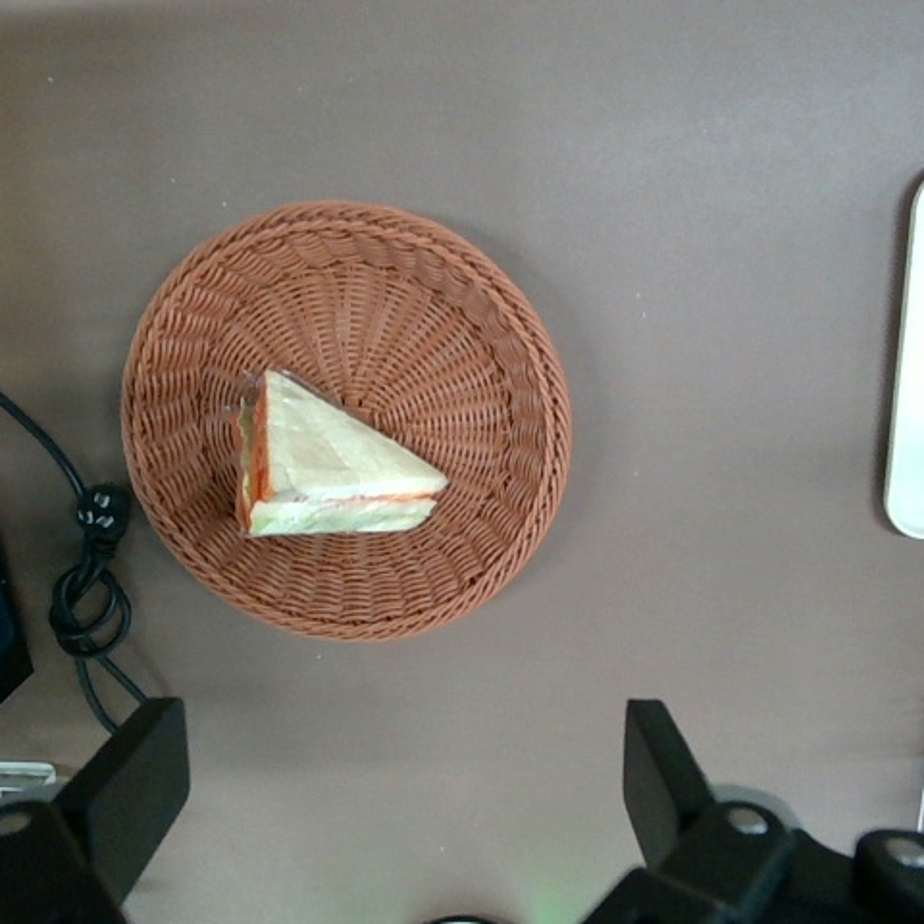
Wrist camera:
The left/right gap between the gripper fingers and the round reddish-brown wicker basket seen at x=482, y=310 measures 0.9 inches to the right.
Looking down the gripper's axis, the fingertips are behind the round reddish-brown wicker basket by 13.6 inches.
